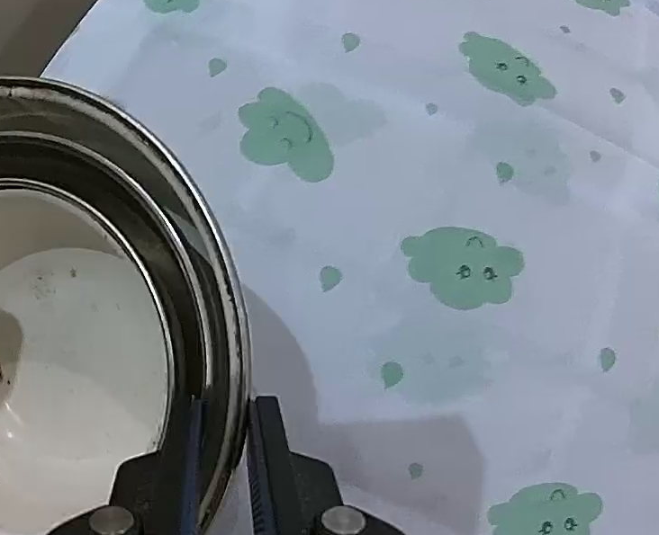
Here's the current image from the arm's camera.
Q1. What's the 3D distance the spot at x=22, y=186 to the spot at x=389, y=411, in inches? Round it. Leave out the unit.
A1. 8

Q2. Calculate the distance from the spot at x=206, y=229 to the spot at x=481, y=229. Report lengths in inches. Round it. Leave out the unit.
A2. 8

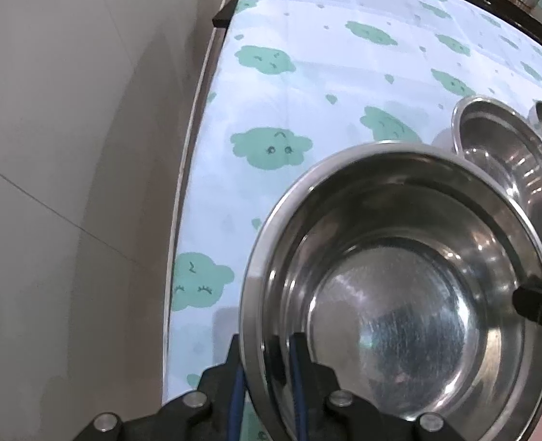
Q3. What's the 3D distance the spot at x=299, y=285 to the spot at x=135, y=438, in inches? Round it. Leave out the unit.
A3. 4

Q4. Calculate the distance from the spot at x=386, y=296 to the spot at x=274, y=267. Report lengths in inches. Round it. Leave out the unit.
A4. 3

